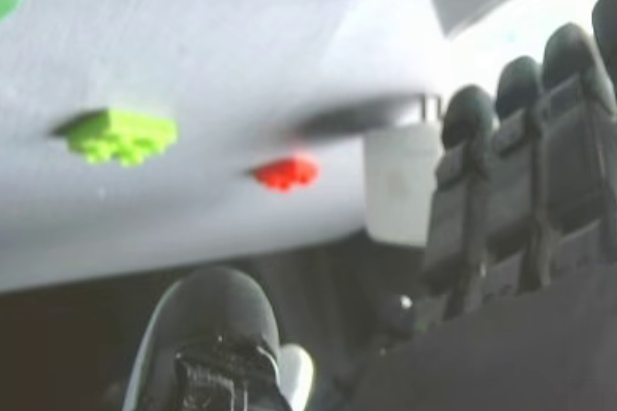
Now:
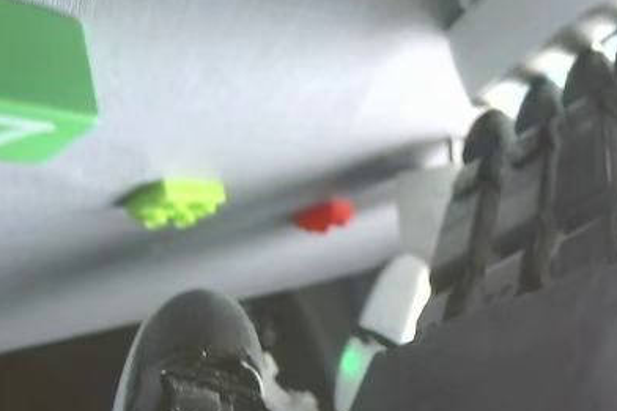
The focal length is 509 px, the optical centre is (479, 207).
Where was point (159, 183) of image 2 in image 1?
[103, 112]
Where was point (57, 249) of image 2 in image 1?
out of view
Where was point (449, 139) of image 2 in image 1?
[423, 95]
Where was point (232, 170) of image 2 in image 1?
[185, 106]
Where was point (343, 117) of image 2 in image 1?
[310, 54]
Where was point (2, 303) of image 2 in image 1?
out of view
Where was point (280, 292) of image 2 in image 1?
[238, 256]
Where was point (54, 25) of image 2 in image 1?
out of view
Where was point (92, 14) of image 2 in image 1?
out of view
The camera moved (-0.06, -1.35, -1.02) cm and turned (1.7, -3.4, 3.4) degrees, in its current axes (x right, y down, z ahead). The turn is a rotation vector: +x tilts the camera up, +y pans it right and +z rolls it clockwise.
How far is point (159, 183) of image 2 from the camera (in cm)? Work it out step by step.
Match in image 1: (103, 112)
Lens distortion: small
Without the rotation = (103, 112) rotated by (-1.7, 3.4, -3.4) degrees = (145, 152)
Shift in y = 152 - 183 = -31 px
Pixels from centre = 152 - 207 = -55 px
Depth = (focal length * move down - pixels from centre * move ahead) / shift = (509 * (-1.35) - (-55) * (-1.02)) / (-31) = (-687.15 - 56.1) / (-31) = -743.25 / (-31) = 24.0 cm
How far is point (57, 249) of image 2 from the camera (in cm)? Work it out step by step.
Match in image 1: out of view, so can't triangulate
Depth: about 28.1 cm
